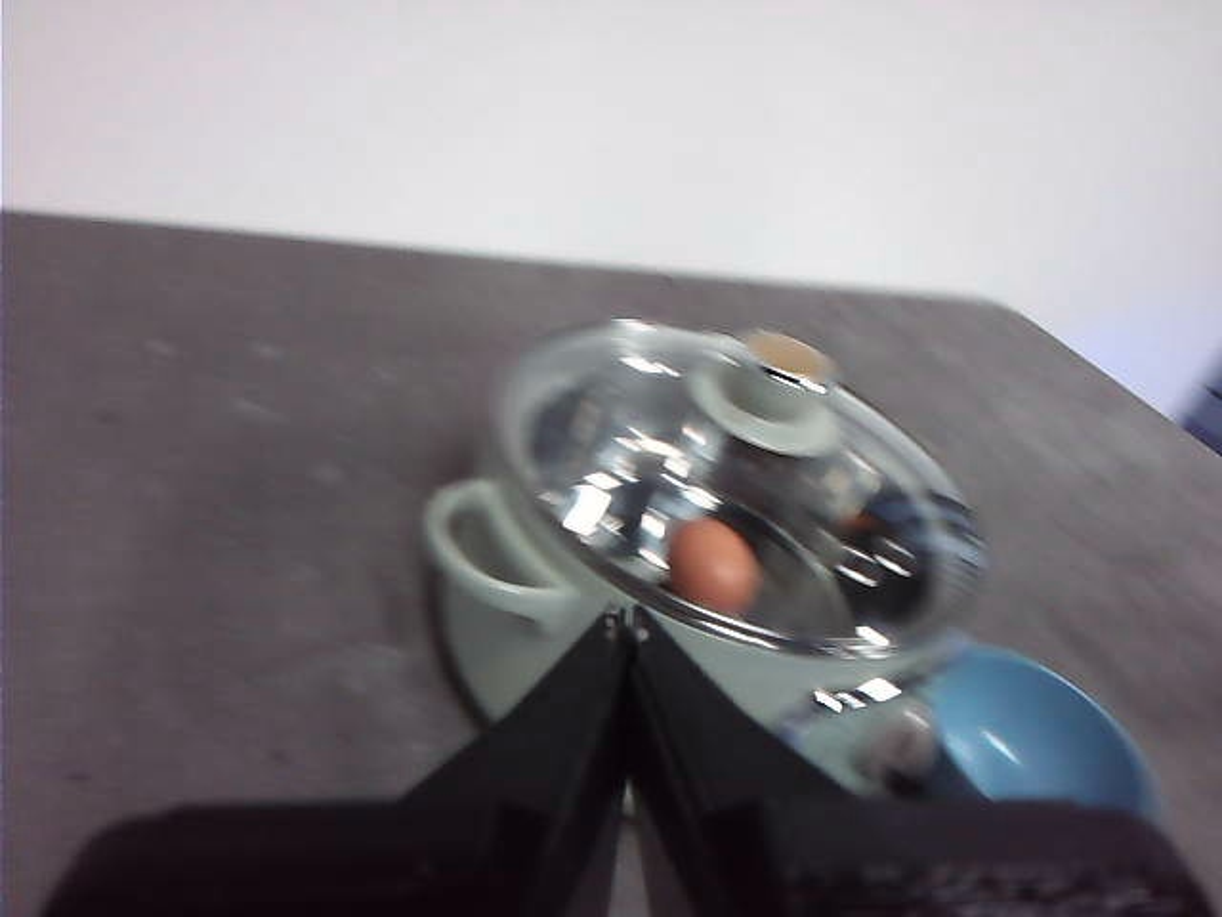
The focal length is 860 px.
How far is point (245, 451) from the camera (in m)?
0.527
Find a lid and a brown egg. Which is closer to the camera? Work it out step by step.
Lid: at (642, 430), depth ≈ 49.0 cm
Brown egg: at (715, 568), depth ≈ 44.0 cm
Comparison: 44.0 < 49.0
Closer: brown egg
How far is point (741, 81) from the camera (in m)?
0.858
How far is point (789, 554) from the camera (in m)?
0.497
